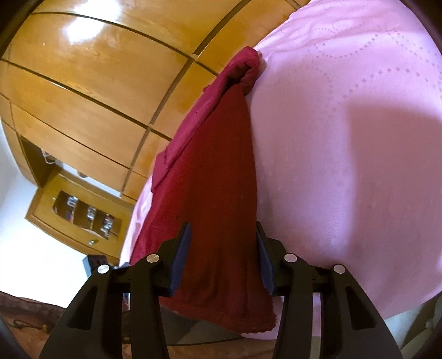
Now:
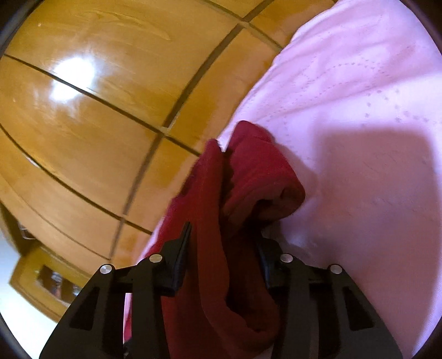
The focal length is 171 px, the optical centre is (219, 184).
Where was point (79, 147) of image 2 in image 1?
[116, 69]
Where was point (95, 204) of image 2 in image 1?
[126, 116]
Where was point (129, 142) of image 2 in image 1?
[164, 64]
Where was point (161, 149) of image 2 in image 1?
[190, 70]
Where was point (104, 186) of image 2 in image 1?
[136, 99]
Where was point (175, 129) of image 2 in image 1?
[204, 57]
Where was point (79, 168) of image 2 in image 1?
[115, 86]
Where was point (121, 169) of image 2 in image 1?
[154, 85]
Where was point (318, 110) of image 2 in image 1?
[294, 54]
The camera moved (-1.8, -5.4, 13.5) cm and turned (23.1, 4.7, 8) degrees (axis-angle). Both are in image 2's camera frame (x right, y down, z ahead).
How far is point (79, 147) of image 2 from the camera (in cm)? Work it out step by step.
In image 1: (116, 69)
Lens distortion: too large to triangulate
Depth by eye ~ 41.9 cm
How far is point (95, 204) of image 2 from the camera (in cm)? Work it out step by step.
In image 1: (126, 116)
Lens distortion: too large to triangulate
Depth by eye ~ 53.7 cm
